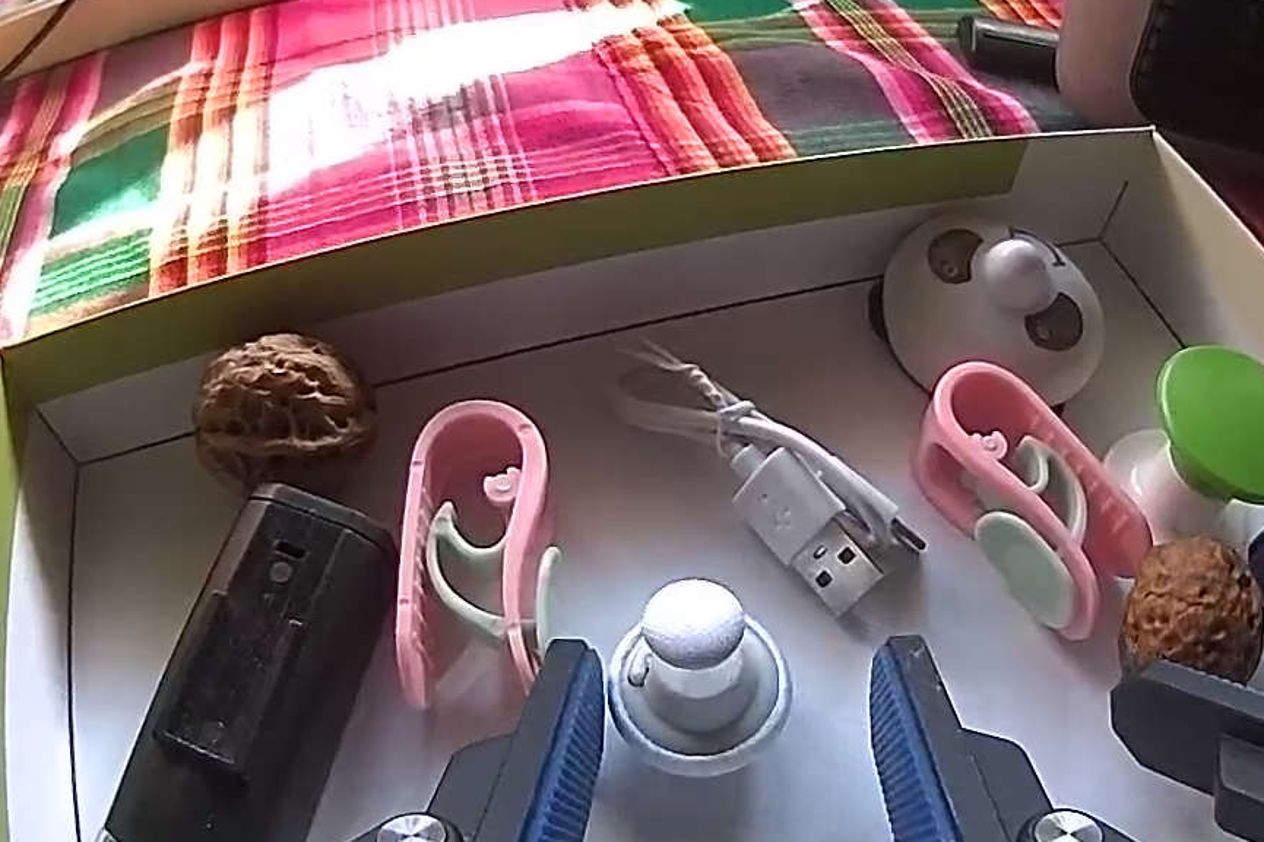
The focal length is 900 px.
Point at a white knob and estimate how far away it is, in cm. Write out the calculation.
Position in the image: (696, 626)
Endpoints: (640, 624), (744, 624)
Size in the image = 744 - 640 = 104 px
Real size ≈ 1.3 cm
Distance = focal length * real size / size in the image = 900 * 1.3 / 104 = 11.2 cm
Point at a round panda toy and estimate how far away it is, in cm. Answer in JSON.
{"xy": [988, 290], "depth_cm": 16.2}
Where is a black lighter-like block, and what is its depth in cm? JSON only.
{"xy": [233, 757], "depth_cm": 9.8}
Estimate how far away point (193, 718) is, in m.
0.100
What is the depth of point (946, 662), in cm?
14.1
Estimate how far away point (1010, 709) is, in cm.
13.7
